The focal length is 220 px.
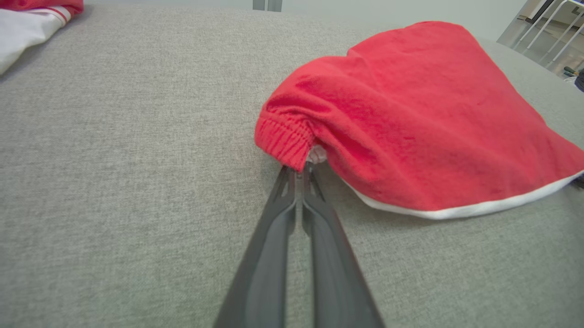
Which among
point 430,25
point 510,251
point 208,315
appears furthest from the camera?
point 430,25

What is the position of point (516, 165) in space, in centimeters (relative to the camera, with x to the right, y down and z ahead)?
(16.0, 0.7, 15.2)

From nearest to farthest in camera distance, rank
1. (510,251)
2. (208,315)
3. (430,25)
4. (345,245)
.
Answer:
1. (345,245)
2. (208,315)
3. (510,251)
4. (430,25)

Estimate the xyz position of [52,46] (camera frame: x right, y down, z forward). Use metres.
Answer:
(-0.210, -0.096, 0.182)

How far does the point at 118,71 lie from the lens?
6.72 inches

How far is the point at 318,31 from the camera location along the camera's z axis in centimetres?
28.6

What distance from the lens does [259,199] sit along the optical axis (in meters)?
0.13

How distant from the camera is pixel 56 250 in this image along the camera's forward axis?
0.311ft

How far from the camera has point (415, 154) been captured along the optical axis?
0.416 feet

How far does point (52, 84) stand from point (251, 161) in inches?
6.26

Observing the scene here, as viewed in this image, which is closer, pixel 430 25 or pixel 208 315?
pixel 208 315

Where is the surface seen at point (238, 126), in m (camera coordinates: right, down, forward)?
(-0.037, -0.020, 0.153)

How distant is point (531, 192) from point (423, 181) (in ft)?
0.36

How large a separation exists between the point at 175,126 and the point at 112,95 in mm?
56

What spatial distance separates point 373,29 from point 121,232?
1.248 ft

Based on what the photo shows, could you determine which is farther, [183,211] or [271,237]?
[183,211]

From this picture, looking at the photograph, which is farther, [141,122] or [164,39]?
[164,39]

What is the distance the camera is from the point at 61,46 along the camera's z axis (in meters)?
0.18

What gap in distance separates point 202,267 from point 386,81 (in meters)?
0.17

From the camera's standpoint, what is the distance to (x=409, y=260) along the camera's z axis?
122 millimetres

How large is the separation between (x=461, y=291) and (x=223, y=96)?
19.7 centimetres

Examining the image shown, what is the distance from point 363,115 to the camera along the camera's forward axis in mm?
116

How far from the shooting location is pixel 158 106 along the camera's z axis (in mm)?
153
